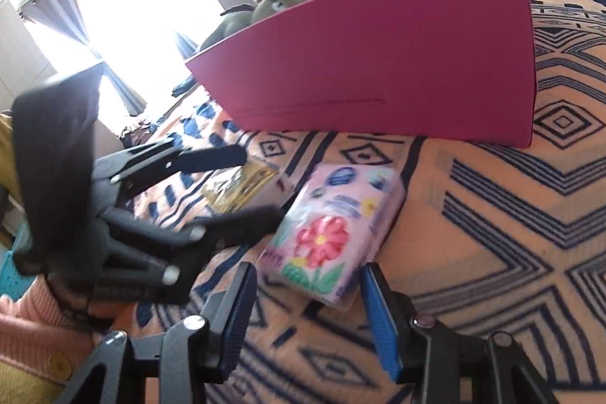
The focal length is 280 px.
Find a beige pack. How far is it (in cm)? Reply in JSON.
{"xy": [237, 184], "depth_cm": 19.5}
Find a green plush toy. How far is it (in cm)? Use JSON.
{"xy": [273, 4], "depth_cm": 19.3}
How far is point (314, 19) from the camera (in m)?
0.125
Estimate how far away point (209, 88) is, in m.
0.253
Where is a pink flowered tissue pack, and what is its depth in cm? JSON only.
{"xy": [331, 228], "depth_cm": 12.7}
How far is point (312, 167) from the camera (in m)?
0.203
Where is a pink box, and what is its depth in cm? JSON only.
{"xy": [385, 67], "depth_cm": 13.1}
